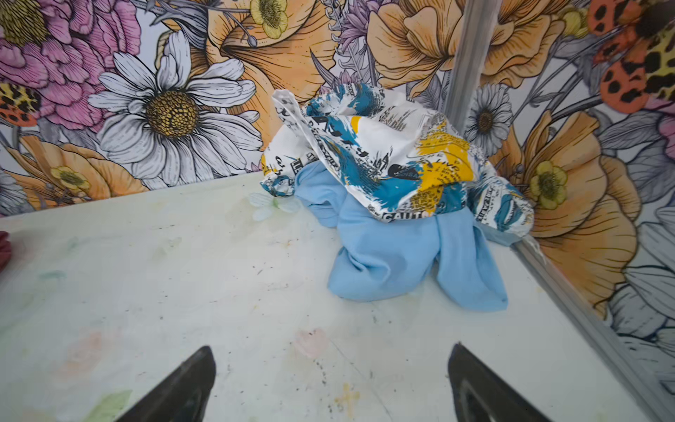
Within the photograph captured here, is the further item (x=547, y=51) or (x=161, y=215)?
(x=161, y=215)

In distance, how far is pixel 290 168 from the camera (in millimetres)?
408

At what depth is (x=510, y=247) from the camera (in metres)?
0.327

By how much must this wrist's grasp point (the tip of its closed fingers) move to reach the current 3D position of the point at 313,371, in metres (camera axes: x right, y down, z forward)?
(-0.018, 0.098, 0.158)

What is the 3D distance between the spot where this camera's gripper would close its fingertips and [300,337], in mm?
200

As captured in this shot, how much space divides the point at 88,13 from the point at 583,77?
0.678 m

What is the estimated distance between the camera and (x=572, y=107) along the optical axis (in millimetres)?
296

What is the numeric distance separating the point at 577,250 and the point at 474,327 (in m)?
0.193

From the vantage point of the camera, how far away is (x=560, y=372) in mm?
228

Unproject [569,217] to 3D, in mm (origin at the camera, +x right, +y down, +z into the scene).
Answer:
(323, -6, 320)

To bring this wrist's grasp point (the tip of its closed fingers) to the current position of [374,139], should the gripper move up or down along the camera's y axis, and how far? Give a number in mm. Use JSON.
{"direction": "up", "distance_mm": 150}

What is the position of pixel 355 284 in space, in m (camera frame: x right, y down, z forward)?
(0.028, 0.069, 0.277)

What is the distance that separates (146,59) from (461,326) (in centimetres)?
60.3

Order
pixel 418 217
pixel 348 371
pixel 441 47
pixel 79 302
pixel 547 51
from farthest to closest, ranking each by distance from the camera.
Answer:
pixel 441 47 > pixel 79 302 > pixel 547 51 > pixel 418 217 > pixel 348 371

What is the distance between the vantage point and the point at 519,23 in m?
0.350

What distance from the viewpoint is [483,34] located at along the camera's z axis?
16.00 inches

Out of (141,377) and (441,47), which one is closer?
(141,377)

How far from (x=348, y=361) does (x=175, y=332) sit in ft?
0.719

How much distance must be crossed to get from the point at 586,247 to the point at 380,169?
28.2 cm

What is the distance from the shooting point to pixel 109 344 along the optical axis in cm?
29.7

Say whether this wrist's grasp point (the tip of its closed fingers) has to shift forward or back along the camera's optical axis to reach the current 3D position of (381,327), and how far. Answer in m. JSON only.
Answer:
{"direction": "forward", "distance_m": 0.180}

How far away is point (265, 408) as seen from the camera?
23.5cm

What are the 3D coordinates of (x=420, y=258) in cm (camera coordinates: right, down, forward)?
(11.1, 4.3, 29.4)

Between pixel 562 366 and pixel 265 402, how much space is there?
29.5cm

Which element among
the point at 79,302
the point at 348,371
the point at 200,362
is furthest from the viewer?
the point at 79,302

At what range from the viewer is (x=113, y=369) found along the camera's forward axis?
275 millimetres

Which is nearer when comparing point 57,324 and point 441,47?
point 57,324
